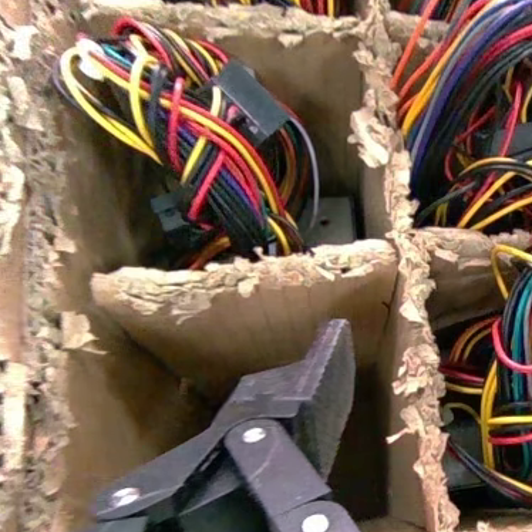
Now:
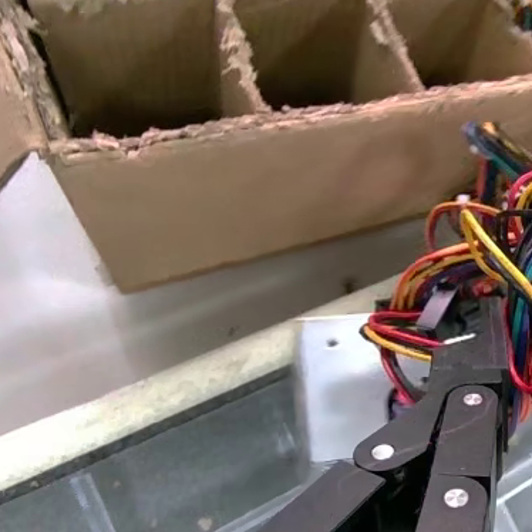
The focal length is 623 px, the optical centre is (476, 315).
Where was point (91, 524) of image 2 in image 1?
out of view
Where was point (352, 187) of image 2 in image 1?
out of view
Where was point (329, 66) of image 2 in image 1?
out of view
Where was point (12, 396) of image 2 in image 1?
out of view
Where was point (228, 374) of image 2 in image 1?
out of view
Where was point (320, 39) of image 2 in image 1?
out of view
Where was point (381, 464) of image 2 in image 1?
on the gripper
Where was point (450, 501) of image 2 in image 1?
on the gripper
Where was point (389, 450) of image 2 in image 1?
on the gripper
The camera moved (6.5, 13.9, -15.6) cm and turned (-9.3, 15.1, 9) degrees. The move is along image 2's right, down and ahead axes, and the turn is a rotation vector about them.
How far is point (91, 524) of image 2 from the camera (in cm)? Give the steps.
Same point in image 1: out of view, so can't triangulate
Estimated depth ≈ 38.9 cm
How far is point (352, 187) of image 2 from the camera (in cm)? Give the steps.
Same point in image 1: out of view, so can't triangulate
Estimated depth ≈ 38.8 cm
